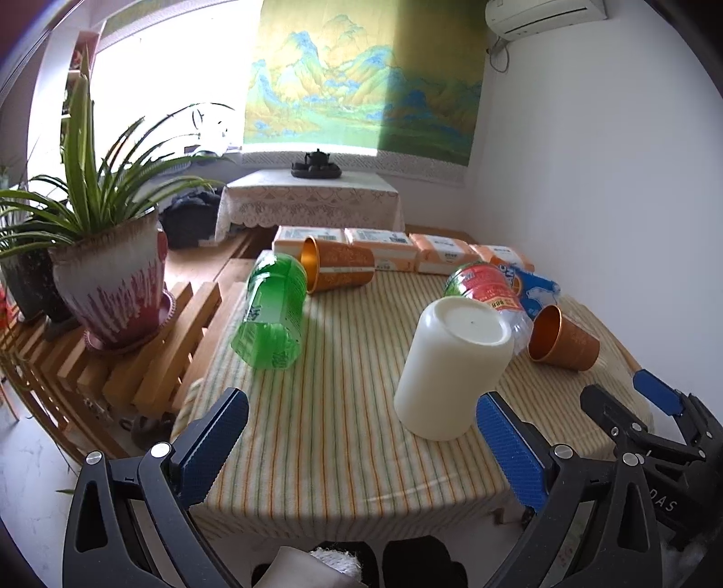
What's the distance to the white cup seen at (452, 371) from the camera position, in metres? ~0.168 metres
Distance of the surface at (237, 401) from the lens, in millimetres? ~98 millimetres
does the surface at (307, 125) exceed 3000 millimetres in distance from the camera no
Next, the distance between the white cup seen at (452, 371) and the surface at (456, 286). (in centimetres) ~16.0 centimetres
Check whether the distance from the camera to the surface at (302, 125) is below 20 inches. no
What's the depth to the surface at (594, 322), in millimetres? ~417 millimetres
